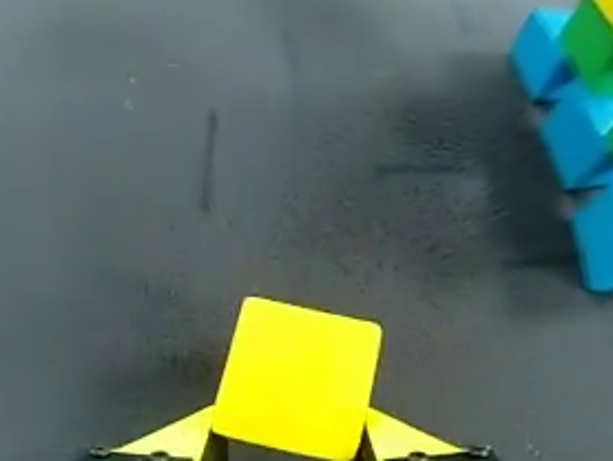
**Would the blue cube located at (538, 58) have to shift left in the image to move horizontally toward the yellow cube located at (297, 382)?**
yes

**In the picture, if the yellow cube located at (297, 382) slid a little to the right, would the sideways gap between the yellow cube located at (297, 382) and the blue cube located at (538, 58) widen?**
no

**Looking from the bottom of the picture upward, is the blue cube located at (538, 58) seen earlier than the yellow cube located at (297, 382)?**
no

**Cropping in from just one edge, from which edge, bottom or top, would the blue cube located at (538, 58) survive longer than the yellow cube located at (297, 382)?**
bottom

